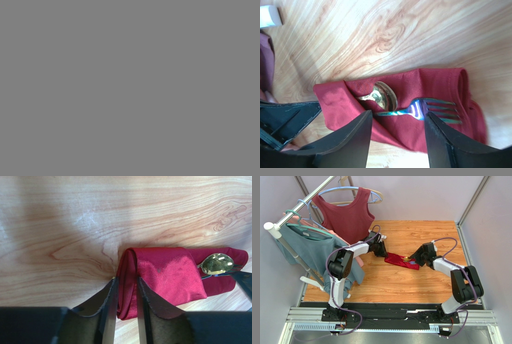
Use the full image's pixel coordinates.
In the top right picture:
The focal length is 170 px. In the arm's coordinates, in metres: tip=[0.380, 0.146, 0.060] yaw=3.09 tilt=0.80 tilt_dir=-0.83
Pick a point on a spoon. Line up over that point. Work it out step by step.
Spoon: pixel (383, 95)
Spot straight below the gripper: (409, 107)
Gap right in the image ≈ -0.030 m
Gap up in the image ≈ 0.007 m
Image right, in the arm's axes = (cos(yaw), sin(yaw)) = (cos(3.09), sin(3.09)) = (-0.999, 0.052)
Image up, in the arm's axes = (-sin(yaw), cos(yaw)) = (-0.052, -0.999)
Move = gap right × image right + gap up × image up = -0.030 × (-0.999, 0.052) + 0.007 × (-0.052, -0.999) = (0.030, -0.009) m
New position = tip + move = (0.380, 0.146) + (0.030, -0.009) = (0.410, 0.137) m
Length of the move = √(0.030² + (-0.009)²) = 0.031 m
Lined up to begin with (within 0.02 m)? 0.031 ≥ 0.02, so no
